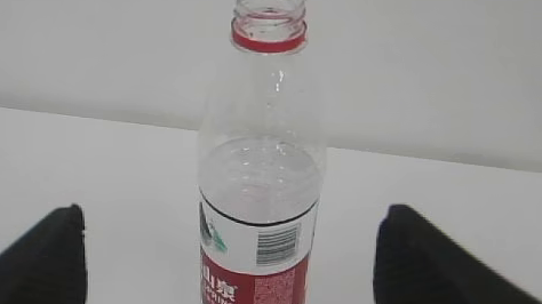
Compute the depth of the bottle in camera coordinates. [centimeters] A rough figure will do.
Seen from the camera, the bottle lies at a depth of 25 centimetres.
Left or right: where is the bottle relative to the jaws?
Relative to my fingers, the bottle is on my right.
